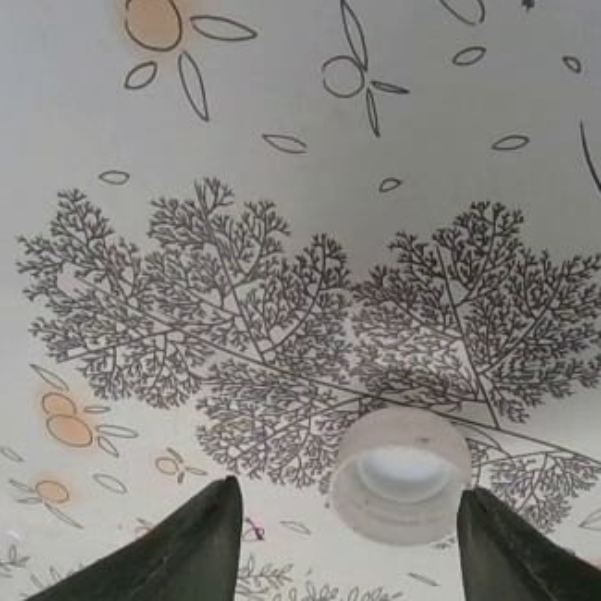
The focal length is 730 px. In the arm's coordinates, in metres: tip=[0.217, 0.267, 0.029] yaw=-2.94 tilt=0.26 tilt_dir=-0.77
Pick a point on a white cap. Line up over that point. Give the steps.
White cap: at (404, 463)
Spot straight below the gripper: (357, 460)
Offset right in the image: about 0.010 m
Offset up in the image: about -0.001 m
Image right, in the arm's axes = (cos(yaw), sin(yaw)) = (cos(-2.94), sin(-2.94)) = (-0.980, -0.200)
Image up, in the arm's axes = (-sin(yaw), cos(yaw)) = (0.200, -0.980)
Move = offset right * image right + offset up * image up = 0.010 * (-0.980, -0.200) + (-0.001) * (0.200, -0.980) = (-0.010, -0.001) m
Goal = tip + move = (0.217, 0.267) + (-0.010, -0.001) = (0.207, 0.266) m
Length of the move = sqrt((-0.010)^2 + (-0.001)^2) = 0.010 m
Lined up before moving (within 0.02 m)? 0.010 < 0.02, so yes
